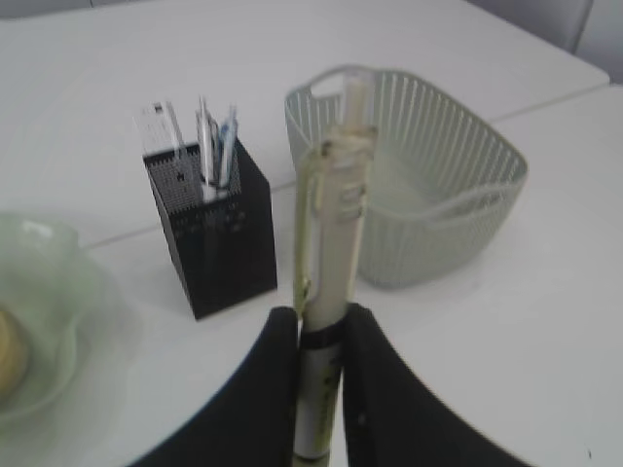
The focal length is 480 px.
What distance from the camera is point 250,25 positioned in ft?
2.646

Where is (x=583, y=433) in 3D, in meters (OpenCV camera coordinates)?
(0.176, 0.140, 0.313)

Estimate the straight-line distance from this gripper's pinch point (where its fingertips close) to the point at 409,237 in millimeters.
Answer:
238

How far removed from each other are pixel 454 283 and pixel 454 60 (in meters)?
0.434

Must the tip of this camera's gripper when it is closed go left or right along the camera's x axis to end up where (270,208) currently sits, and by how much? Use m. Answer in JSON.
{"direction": "left", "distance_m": 0.033}

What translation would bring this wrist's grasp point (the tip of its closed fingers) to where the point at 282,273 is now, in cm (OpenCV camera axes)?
(-2.8, 1.7, 29.1)

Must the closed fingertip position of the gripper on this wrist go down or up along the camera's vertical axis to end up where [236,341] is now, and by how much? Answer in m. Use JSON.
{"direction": "down", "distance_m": 0.062}

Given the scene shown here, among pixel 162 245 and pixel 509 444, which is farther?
pixel 162 245

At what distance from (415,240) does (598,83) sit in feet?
1.622

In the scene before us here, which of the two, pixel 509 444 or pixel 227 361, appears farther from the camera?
pixel 227 361

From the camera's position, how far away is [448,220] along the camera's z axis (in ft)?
1.132

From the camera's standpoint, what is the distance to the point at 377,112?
520mm

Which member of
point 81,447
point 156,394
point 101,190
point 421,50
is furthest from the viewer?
point 421,50

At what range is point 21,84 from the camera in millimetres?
653

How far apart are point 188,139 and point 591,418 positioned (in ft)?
1.526

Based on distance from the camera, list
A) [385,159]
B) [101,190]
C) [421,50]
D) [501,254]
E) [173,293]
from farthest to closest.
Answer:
[421,50]
[385,159]
[101,190]
[501,254]
[173,293]

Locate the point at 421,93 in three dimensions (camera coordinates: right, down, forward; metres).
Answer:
(0.111, -0.126, 0.490)

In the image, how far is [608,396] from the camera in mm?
331

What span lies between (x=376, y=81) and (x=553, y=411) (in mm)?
339

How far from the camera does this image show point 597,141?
561 millimetres

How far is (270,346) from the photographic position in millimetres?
97

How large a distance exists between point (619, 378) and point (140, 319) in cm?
35.5

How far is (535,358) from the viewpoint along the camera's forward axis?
353 millimetres

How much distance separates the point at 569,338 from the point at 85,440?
34.9 centimetres

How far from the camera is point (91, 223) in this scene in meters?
0.456

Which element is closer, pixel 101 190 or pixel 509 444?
pixel 509 444

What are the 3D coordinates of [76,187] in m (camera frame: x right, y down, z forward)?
(-0.242, -0.031, 0.495)
